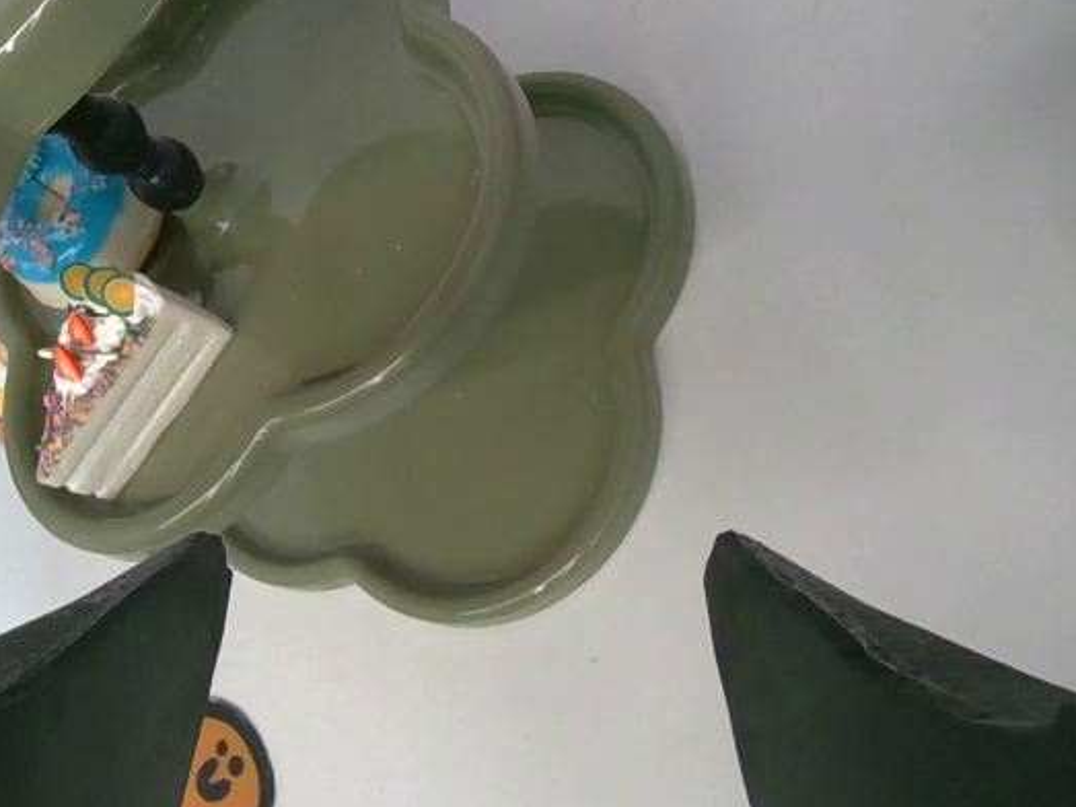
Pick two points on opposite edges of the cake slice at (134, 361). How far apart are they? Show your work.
Physical span ~ 7.1 cm
Edge pixels: (104, 499), (152, 284)
Apparent span = sqrt((152 - 104)**2 + (499 - 284)**2) = 220 px
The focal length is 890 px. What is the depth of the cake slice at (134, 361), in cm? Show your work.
Distance = focal length * physical span / apparent span = 890 * 7.1 / 220 = 28.7 cm
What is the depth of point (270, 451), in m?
0.256
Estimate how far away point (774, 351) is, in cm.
33.5
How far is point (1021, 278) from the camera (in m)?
0.299
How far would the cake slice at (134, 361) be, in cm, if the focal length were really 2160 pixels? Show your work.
Distance = focal length * physical span / apparent span = 2160 * 7.1 / 220 = 69.7 cm
